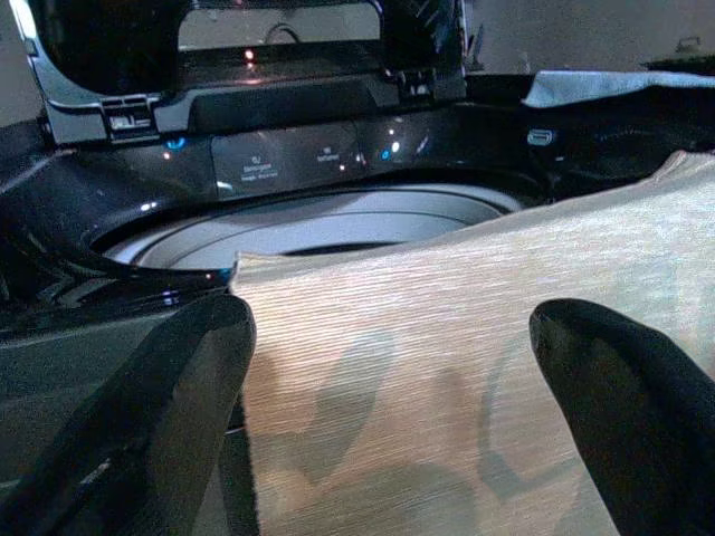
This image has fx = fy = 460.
At what distance from the camera does the surface at (x=571, y=225) appear?
A) 5.1 cm
B) 18.3 cm
C) 2.7 cm
D) 9.6 cm
Answer: B)
i need the depth for the surface at (x=20, y=399)
A) 8.4 cm
B) 23.5 cm
C) 14.1 cm
D) 5.0 cm
Answer: C)
how far between the surface at (x=234, y=36) and the surface at (x=613, y=267)
A) 67.6 cm
B) 109.1 cm
C) 25.9 cm
D) 41.9 cm
Answer: D)
The surface at (x=152, y=264) and the surface at (x=613, y=267): which is further from the camera?
A) the surface at (x=613, y=267)
B) the surface at (x=152, y=264)
Answer: B)
What's the z-distance of the surface at (x=696, y=116) from the camera?
A) 323.5 cm
B) 30.8 cm
C) 67.4 cm
D) 147.7 cm
Answer: B)
For the surface at (x=470, y=420) and the surface at (x=234, y=36), which is farther from the camera?
A) the surface at (x=234, y=36)
B) the surface at (x=470, y=420)
Answer: A)
how far away is the surface at (x=470, y=420) from the surface at (x=20, y=399)
A) 3.8 cm
B) 7.7 cm
C) 1.9 cm
D) 15.5 cm
Answer: D)
